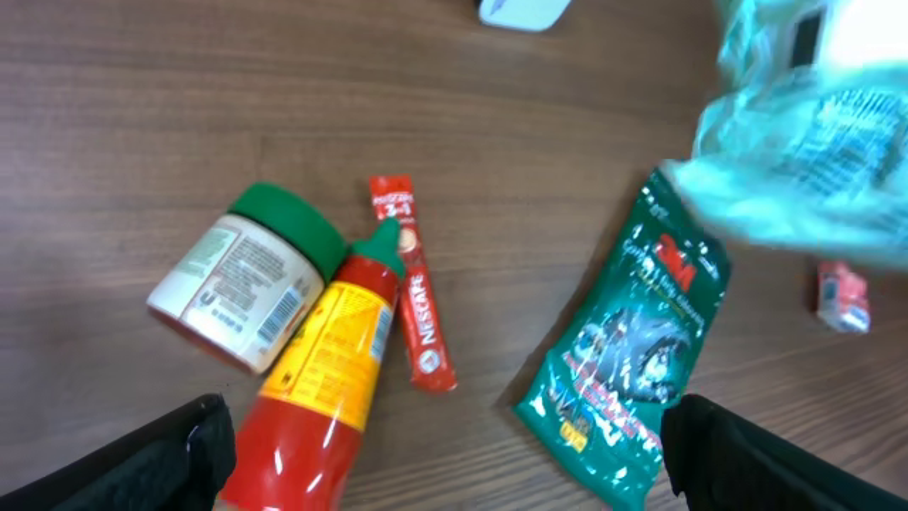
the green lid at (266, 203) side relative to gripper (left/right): left
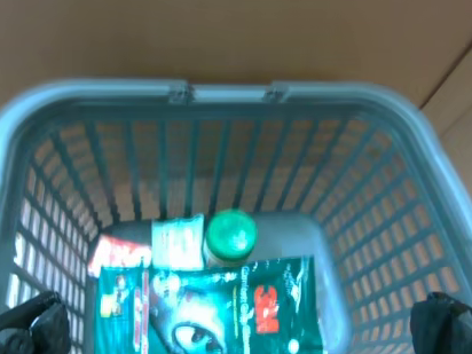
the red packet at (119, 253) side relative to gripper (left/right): left
